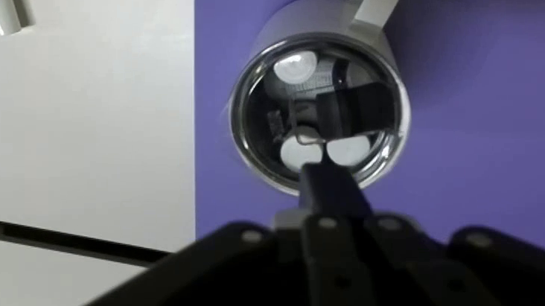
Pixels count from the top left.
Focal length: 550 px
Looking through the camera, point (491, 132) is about 0.362 meters away.
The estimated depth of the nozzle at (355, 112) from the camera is 0.265 meters.
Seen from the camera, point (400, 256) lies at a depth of 0.117 meters.
